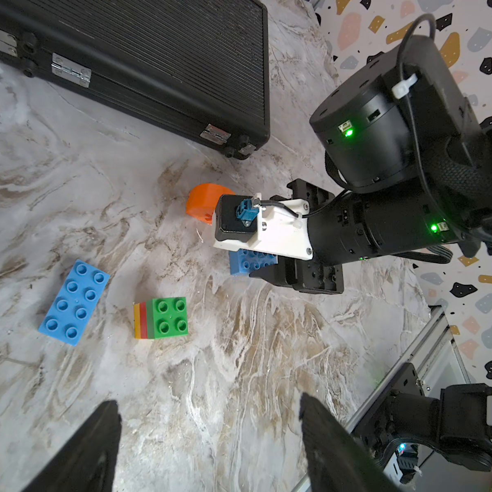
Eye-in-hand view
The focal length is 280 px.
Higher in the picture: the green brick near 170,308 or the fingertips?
The green brick near 170,308 is higher in the picture.
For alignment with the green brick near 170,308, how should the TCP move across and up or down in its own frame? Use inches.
In the gripper frame, pointing the fingers straight at the green brick near 170,308 calls for a shift of 1.4 in left and 2.3 in down.
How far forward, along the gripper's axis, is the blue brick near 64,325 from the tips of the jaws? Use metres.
0.118 m ahead.
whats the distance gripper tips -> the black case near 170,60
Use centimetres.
The fingertips are 31.4 cm from the black case near 170,60.
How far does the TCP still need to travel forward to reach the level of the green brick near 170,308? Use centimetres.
That'd be 13.2 cm.
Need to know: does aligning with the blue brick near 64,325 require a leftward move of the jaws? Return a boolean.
true
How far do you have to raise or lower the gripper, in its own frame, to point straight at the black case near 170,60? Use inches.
The TCP, moving up or down in the tool frame to center on the black case near 170,60, needs to go 5.0 in up.
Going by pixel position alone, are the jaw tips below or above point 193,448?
In the photo, the jaw tips are above point 193,448.
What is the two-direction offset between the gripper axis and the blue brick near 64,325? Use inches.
To center the blue brick near 64,325 on the tool axis, the gripper moves 4.8 in left and 2.5 in down.
